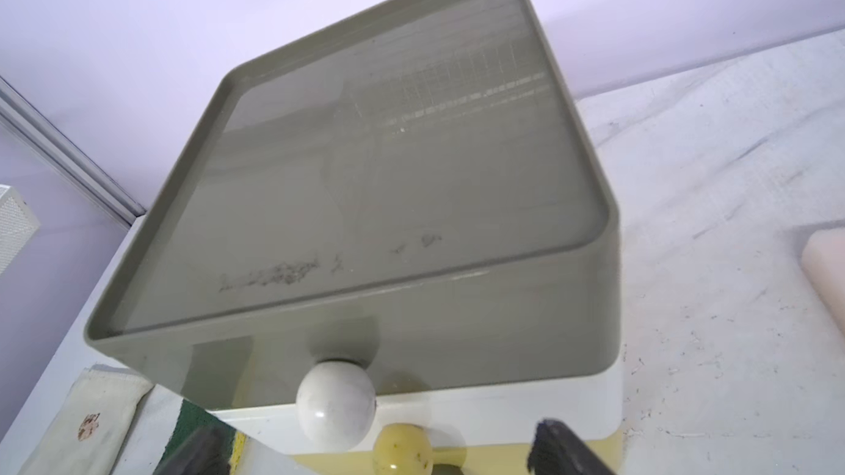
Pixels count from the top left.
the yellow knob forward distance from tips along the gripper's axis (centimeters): 5.4
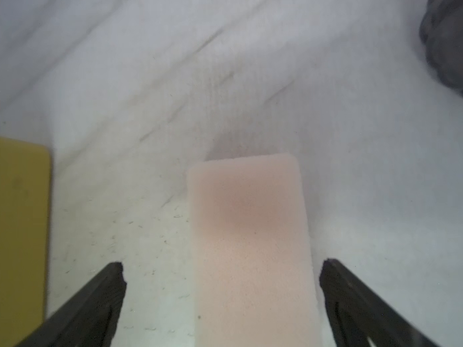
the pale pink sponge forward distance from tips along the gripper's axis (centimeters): 1.3
